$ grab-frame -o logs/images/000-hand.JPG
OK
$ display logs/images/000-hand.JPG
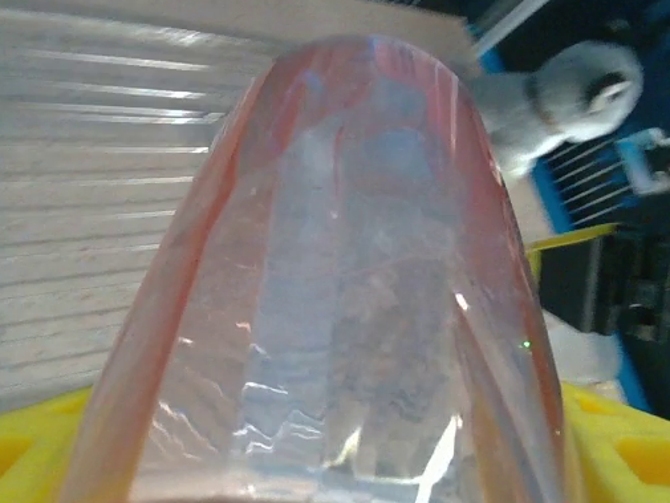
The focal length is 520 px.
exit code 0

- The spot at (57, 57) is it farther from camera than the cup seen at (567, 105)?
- no
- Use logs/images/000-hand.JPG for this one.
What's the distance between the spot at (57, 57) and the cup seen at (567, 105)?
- 545 mm
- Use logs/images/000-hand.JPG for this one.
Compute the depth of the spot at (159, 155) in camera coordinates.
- 477 mm
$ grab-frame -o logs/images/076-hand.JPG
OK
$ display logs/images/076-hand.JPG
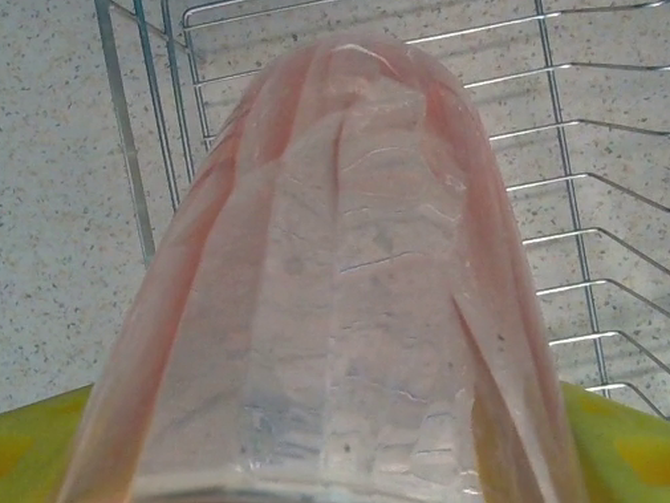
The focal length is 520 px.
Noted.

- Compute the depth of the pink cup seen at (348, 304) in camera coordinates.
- 72 mm
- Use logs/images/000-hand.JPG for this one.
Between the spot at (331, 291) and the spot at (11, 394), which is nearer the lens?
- the spot at (331, 291)
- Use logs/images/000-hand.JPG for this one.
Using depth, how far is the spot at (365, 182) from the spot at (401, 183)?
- 6 mm
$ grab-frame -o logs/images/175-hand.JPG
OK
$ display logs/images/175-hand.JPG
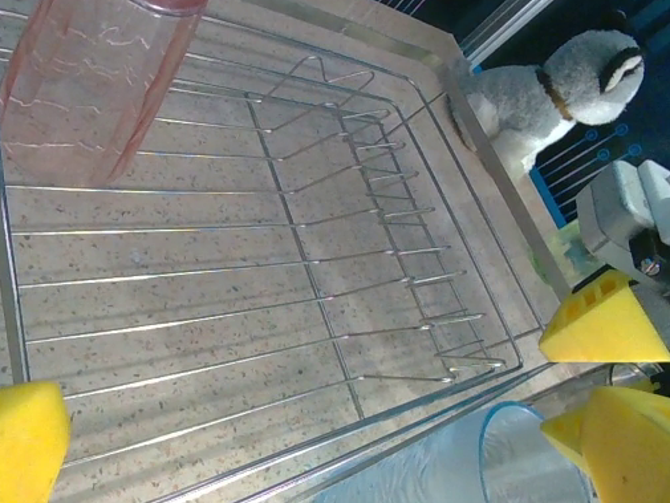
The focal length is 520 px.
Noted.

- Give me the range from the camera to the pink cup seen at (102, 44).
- 220 mm
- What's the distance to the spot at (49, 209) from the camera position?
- 306 mm
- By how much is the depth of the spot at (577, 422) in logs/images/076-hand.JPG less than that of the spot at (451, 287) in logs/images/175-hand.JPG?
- 458 mm
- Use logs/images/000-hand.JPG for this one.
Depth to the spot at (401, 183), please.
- 84 mm
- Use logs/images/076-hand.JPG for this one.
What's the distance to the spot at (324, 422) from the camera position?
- 62 mm
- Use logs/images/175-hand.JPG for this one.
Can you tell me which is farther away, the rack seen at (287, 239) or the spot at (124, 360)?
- the rack seen at (287, 239)
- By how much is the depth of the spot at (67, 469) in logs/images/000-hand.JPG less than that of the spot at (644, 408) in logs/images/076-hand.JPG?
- 266 mm
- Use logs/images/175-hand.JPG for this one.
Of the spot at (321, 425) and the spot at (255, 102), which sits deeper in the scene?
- the spot at (255, 102)
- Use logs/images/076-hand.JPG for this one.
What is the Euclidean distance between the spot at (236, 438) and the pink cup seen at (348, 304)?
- 23 mm
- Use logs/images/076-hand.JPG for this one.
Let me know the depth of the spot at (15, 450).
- 70 mm
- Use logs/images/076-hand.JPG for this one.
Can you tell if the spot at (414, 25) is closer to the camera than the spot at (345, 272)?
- no
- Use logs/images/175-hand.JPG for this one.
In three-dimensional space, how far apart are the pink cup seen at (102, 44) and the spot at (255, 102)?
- 261 mm
